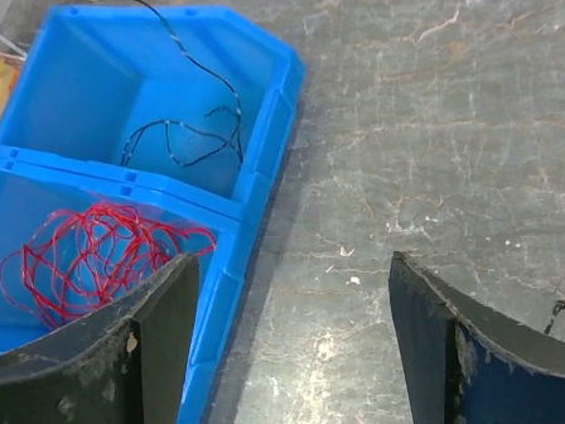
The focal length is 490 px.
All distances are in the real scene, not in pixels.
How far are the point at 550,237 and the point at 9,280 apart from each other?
0.463 m

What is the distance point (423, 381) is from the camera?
0.362 feet

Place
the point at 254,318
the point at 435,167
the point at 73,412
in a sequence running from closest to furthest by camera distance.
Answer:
1. the point at 73,412
2. the point at 435,167
3. the point at 254,318

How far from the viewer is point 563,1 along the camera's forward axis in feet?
1.266

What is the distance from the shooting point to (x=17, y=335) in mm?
433

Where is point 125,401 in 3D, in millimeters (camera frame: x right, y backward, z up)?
(-28, -88, -33)

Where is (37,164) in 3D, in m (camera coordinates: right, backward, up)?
(-0.201, -0.408, 0.039)

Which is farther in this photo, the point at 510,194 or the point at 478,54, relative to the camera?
the point at 478,54

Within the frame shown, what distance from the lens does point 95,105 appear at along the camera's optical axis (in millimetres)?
512

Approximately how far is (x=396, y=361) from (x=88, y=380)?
0.321m

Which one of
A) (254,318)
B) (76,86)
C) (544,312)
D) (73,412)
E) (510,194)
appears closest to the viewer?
(73,412)

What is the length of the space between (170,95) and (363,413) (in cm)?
36.1

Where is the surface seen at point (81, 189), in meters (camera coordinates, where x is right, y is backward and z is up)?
(-0.154, -0.383, 0.017)

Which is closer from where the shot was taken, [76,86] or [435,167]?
[435,167]

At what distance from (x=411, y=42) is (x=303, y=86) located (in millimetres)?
105

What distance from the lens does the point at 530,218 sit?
35.1cm

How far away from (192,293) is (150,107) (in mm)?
424

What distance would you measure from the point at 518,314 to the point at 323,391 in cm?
15.4

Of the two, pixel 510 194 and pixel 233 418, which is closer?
pixel 510 194

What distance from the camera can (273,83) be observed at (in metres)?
0.407

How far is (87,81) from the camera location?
49.9 cm

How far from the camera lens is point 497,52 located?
1.298 ft

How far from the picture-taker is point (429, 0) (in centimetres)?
43.4
